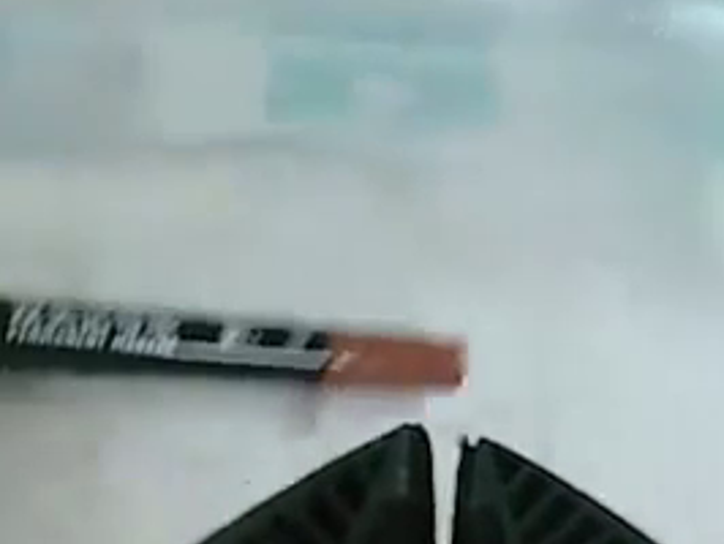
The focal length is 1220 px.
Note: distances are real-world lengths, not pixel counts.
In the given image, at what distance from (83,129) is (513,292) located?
0.094 m

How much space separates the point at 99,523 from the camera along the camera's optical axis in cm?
21.2

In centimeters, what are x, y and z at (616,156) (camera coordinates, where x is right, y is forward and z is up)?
(6.1, 29.1, 2.8)

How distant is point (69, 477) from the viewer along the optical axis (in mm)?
214

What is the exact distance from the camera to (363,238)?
254mm

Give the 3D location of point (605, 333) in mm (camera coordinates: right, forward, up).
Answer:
(54, 271, -14)

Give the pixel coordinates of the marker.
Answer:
(36, 327)

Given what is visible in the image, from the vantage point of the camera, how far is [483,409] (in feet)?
0.822

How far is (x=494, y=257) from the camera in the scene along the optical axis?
26.6 cm

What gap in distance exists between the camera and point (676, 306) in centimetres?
28.2

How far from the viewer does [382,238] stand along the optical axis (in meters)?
0.256

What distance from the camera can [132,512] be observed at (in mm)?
215

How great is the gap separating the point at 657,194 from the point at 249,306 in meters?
0.111

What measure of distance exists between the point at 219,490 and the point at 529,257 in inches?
3.50
